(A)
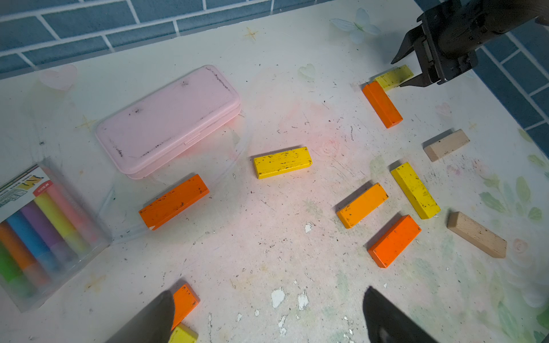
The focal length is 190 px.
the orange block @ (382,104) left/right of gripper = Right.
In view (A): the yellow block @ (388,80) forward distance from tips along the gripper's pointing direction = 0.357 m.
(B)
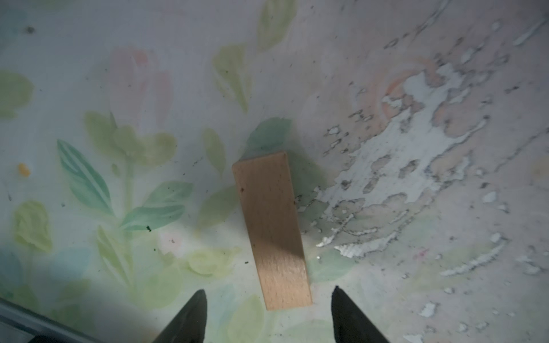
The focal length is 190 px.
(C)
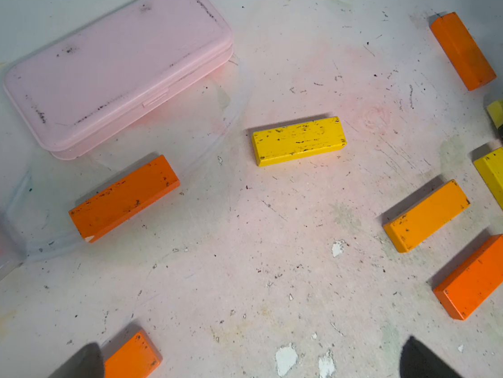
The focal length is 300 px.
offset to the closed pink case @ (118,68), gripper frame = 0.119 m left; 0.044 m up; 0.218 m forward.
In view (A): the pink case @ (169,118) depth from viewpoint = 0.277 m.
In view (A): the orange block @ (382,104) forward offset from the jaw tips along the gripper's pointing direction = 0.315 m.
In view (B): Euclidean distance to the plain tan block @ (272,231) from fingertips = 0.028 m.
